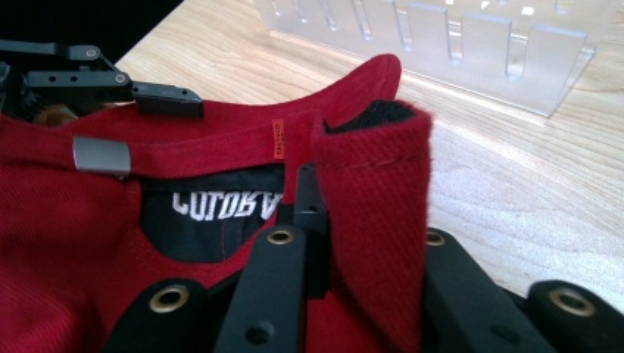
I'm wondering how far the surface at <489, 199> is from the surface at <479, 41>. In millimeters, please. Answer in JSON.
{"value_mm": 100}
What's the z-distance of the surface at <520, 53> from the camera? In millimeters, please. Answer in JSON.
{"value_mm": 189}
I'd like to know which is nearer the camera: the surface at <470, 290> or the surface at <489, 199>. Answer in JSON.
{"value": "surface at <470, 290>"}
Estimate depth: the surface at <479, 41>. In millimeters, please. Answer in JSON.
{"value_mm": 200}
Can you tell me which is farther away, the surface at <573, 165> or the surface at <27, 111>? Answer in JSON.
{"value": "surface at <573, 165>"}
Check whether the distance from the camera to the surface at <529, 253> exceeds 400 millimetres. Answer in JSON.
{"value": false}
